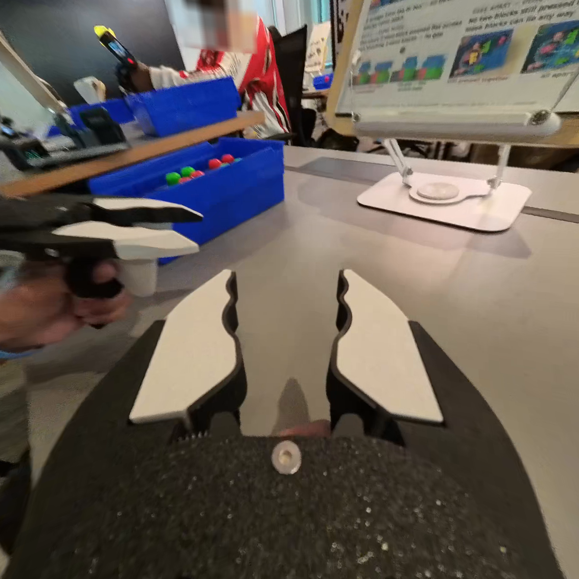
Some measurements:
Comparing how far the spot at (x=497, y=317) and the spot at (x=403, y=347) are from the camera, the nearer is the spot at (x=403, y=347).
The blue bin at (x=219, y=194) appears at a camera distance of thirty-eight centimetres.
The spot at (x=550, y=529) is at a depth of thirteen centimetres.
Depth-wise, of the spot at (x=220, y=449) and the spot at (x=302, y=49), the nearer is the spot at (x=220, y=449).
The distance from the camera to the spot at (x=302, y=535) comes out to four centimetres.
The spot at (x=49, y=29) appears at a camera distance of two hundred forty centimetres.
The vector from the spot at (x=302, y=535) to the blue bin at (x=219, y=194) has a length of forty-one centimetres.
